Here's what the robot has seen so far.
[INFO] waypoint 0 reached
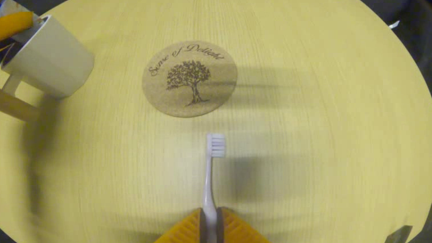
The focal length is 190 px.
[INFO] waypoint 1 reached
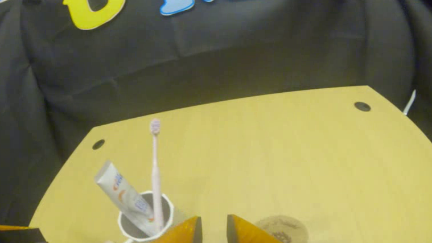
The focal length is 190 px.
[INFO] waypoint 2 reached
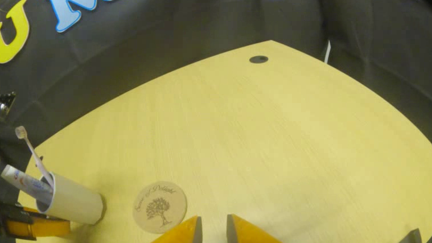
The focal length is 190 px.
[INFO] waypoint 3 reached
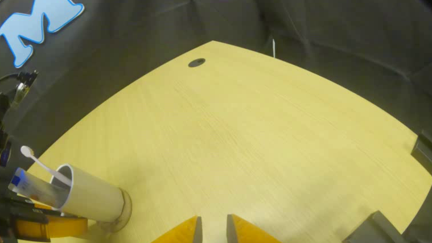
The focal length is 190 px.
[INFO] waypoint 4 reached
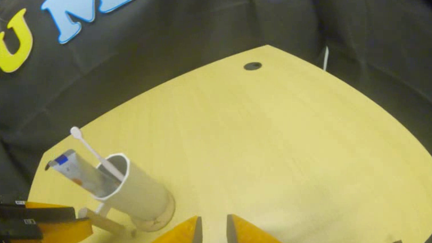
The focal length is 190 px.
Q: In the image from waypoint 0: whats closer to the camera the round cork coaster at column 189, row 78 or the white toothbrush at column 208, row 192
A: The white toothbrush.
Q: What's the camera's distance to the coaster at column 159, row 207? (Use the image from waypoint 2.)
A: About 23.0 centimetres.
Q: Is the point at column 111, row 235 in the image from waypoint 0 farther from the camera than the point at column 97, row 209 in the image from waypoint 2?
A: Nope.
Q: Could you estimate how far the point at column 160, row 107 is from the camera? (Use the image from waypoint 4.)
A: About 51.3 centimetres.
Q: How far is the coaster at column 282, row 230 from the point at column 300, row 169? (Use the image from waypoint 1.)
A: About 13.8 centimetres.
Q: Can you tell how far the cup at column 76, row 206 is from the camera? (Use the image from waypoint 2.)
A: About 18.8 centimetres.
